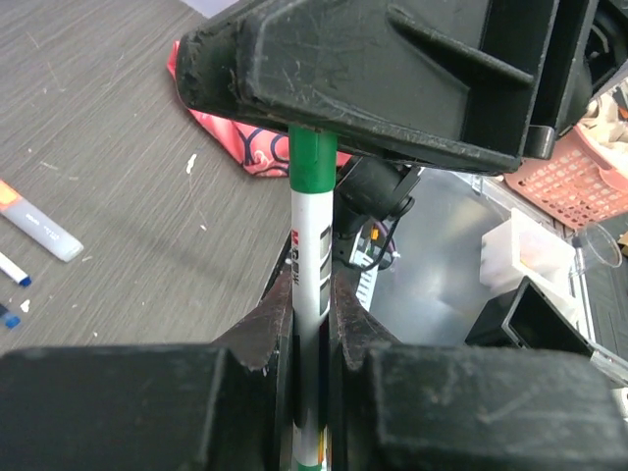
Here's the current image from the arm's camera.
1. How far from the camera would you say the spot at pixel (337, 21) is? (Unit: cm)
Maybe 6.4 cm.
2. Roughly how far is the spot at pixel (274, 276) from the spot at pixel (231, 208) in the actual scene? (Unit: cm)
Estimated: 10.1 cm.
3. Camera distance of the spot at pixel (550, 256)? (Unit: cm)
It's 66.5 cm away.
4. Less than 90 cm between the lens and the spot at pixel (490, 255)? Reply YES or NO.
YES
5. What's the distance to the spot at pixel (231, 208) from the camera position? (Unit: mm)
It's roughly 481 mm from the lens.
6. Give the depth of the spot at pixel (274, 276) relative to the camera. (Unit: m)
It's roughly 0.465 m from the lens.
